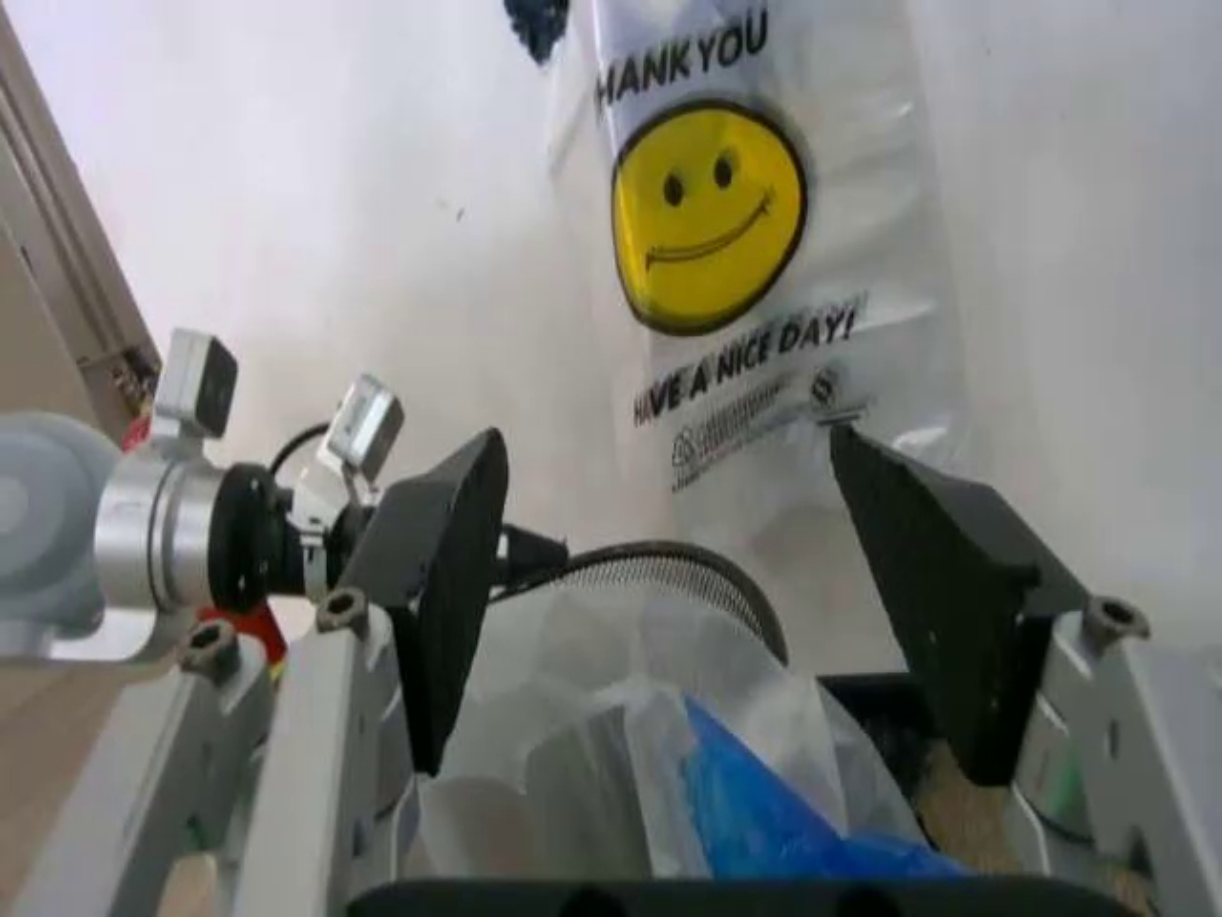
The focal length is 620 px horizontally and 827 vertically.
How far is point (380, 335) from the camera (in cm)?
65.8
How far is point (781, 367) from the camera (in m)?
0.47
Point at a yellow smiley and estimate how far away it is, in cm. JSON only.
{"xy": [707, 182], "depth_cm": 42.8}
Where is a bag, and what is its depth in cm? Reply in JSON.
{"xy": [739, 157], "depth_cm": 43.3}
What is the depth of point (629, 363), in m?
0.45
